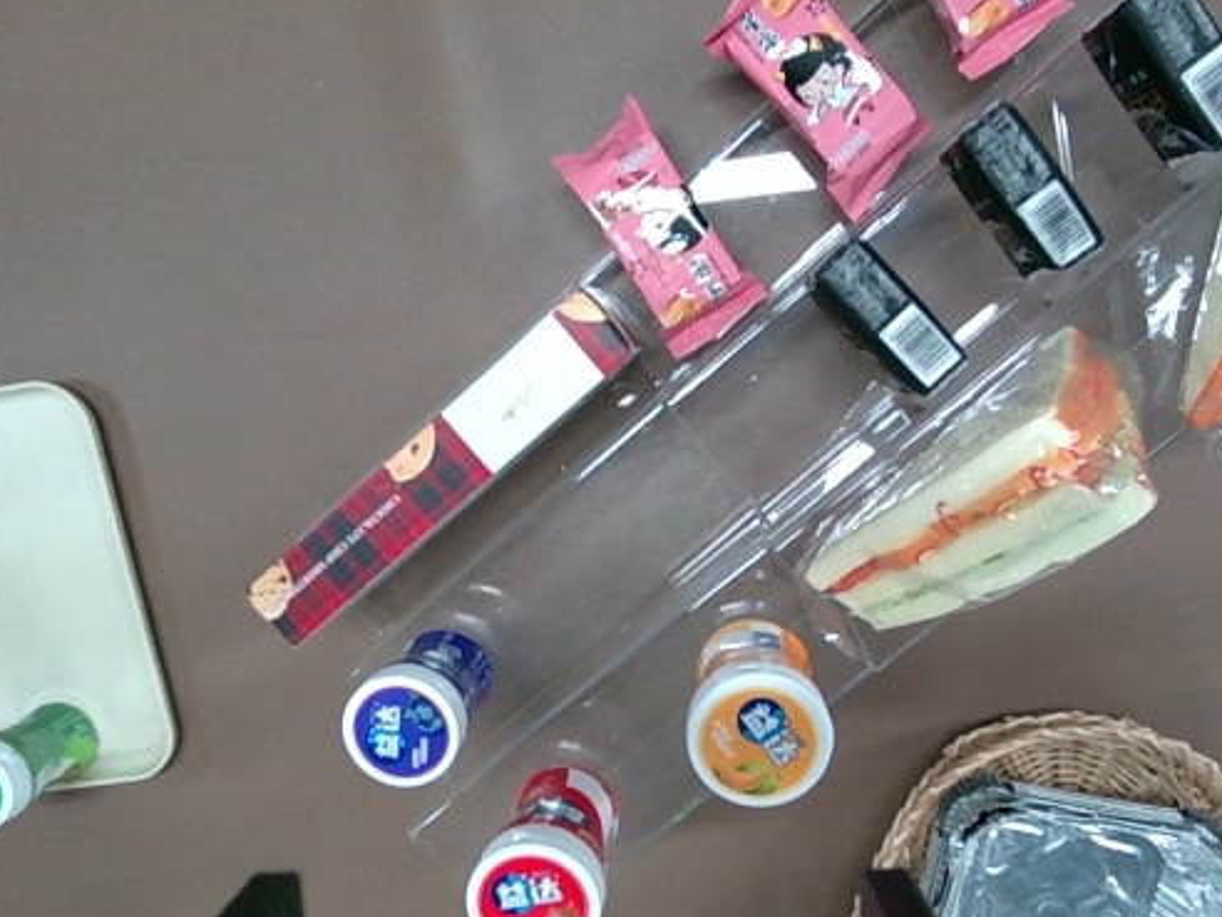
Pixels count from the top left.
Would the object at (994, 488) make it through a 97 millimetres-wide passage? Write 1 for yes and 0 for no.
1

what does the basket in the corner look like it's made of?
it looks like woven wicker.

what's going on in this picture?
it's a top-down view of packaged snacks, a wrapped sandwich and small round-lidded bottles in and around a clear divided tray, with a pale tray on the left and a basket at the bottom right.

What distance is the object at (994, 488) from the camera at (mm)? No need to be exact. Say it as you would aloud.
Three hundred thirty-seven millimetres

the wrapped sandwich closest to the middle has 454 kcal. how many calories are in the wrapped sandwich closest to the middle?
it has 454 kcal.

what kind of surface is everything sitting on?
a plain brown surface

